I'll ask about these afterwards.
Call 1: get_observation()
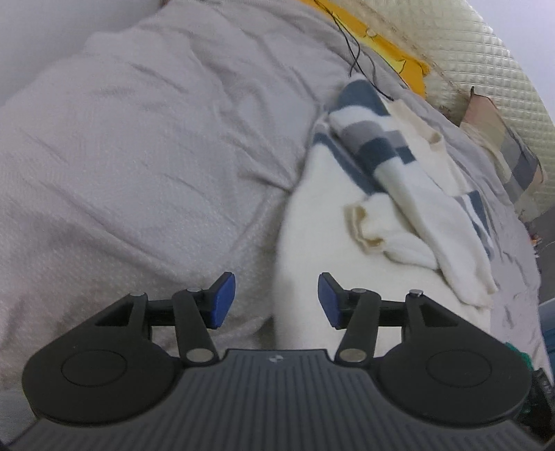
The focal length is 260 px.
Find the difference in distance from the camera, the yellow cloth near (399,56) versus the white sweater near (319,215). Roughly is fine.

47cm

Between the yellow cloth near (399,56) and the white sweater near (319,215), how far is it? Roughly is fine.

86cm

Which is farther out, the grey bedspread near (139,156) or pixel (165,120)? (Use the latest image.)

Pixel (165,120)

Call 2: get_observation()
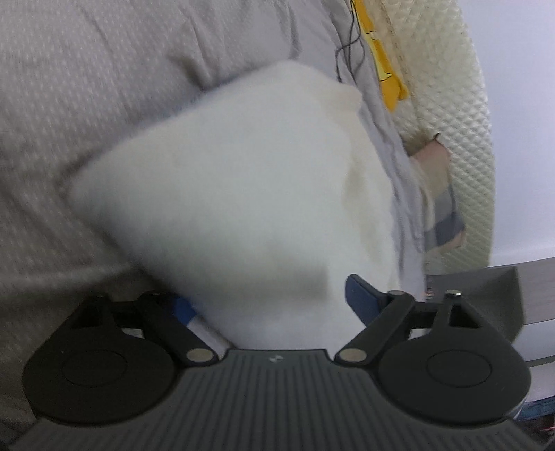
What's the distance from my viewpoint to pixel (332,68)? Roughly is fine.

45cm

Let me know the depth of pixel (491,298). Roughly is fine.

142cm

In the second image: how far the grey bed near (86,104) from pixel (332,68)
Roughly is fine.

48cm

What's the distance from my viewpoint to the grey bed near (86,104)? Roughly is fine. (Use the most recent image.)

9cm

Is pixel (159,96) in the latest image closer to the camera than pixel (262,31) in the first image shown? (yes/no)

Yes

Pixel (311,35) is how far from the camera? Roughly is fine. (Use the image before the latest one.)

55cm

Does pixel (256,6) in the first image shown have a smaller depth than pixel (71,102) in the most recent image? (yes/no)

No

